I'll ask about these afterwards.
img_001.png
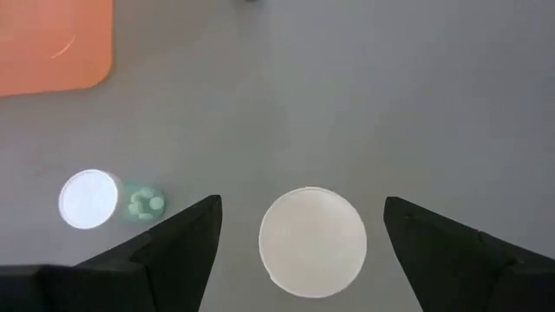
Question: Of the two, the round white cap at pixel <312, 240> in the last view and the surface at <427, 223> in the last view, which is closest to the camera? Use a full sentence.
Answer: The closer one is the surface at <427, 223> in the last view.

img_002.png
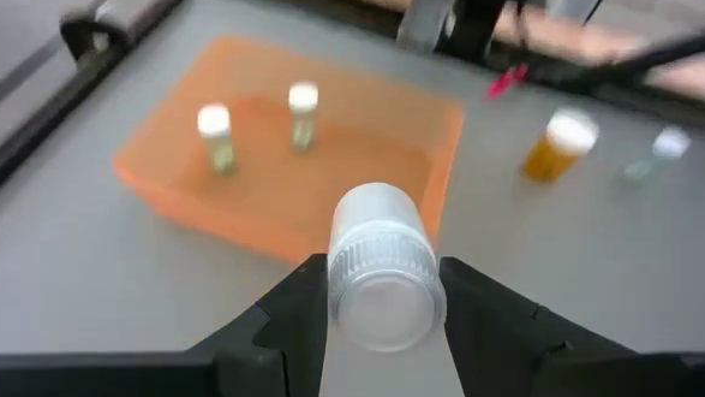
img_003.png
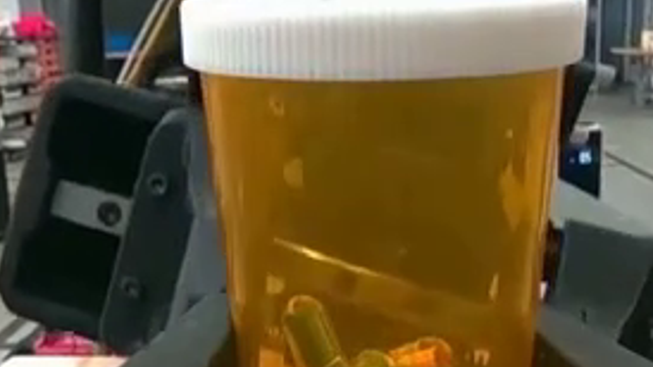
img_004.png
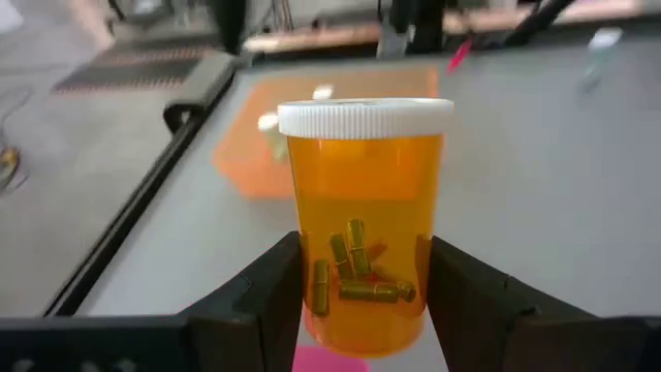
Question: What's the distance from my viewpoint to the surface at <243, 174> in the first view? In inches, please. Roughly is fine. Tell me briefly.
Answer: Somewhere near 7 inches.

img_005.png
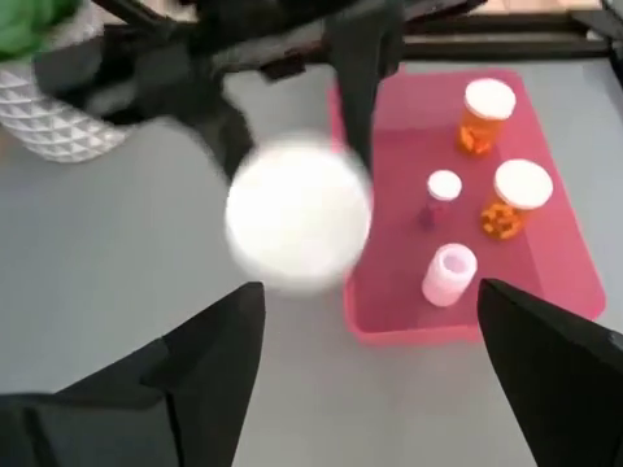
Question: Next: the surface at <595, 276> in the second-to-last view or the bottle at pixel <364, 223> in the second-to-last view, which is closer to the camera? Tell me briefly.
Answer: The bottle at pixel <364, 223> in the second-to-last view.

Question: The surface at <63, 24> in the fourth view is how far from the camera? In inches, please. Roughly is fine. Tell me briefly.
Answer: I'd estimate 165 inches.

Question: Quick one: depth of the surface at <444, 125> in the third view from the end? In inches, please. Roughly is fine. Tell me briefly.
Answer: About 3 inches from the camera.

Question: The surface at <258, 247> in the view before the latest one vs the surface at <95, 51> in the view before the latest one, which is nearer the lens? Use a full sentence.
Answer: I'd say the surface at <258, 247> in the view before the latest one.

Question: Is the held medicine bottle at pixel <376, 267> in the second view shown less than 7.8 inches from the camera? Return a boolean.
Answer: True

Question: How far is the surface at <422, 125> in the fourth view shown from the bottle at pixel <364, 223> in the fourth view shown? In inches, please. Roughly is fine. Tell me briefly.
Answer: Close to 1 inch.

